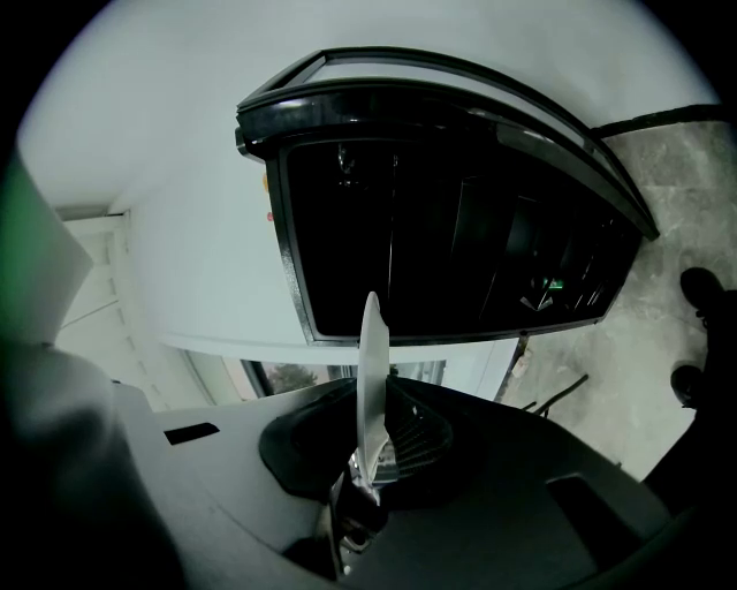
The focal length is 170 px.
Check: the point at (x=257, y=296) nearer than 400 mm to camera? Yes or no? No
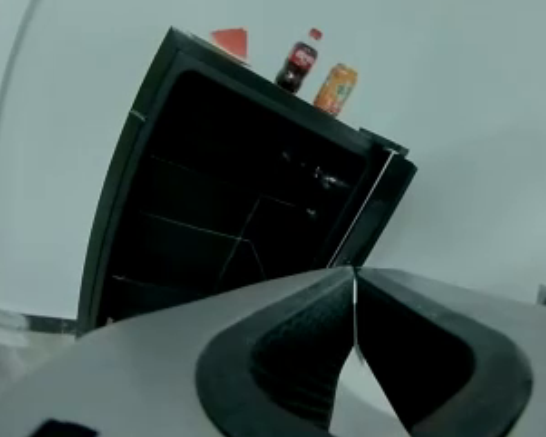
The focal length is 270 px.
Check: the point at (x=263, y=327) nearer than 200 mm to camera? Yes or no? Yes
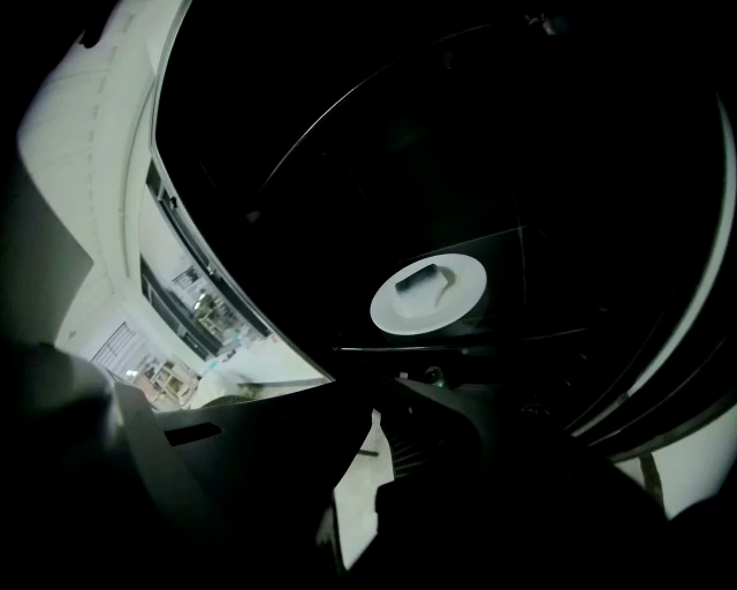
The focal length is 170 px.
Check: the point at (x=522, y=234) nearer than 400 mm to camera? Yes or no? Yes
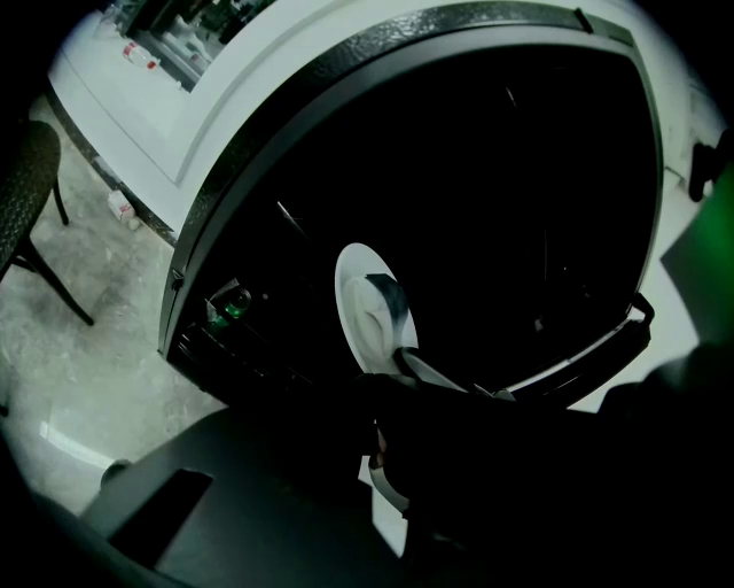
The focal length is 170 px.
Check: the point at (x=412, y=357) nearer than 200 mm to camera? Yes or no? Yes
